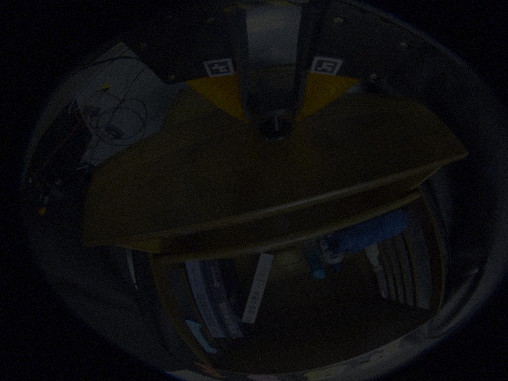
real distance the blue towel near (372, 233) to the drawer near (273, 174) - 11 in
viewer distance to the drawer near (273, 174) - 5 in
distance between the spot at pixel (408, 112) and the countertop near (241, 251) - 13 in
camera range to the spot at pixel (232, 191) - 5 in
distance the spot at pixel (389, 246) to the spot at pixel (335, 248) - 8 in
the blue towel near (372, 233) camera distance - 11 in
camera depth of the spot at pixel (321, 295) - 18 in
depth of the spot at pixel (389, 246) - 14 in
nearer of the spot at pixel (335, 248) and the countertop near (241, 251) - the countertop near (241, 251)
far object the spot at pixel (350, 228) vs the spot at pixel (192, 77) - the spot at pixel (350, 228)
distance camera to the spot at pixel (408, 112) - 5 in
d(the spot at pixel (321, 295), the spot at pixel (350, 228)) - 15 in
